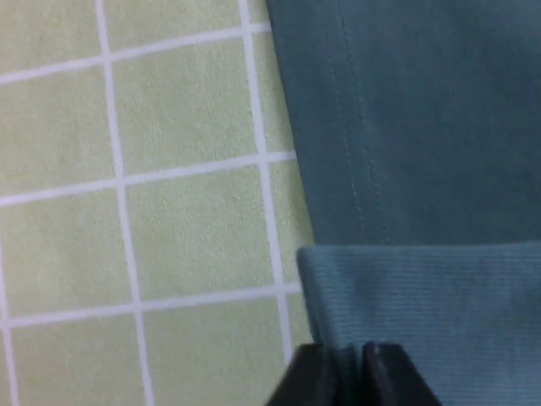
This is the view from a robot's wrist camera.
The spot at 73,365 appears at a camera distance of 23.9 cm.
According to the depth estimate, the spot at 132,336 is 23.3 cm from the camera.
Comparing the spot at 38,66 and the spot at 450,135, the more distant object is the spot at 38,66.
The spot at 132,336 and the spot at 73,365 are 2.3 cm apart.
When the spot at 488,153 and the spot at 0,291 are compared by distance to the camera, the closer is the spot at 488,153.
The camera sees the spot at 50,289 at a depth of 24.2 cm.
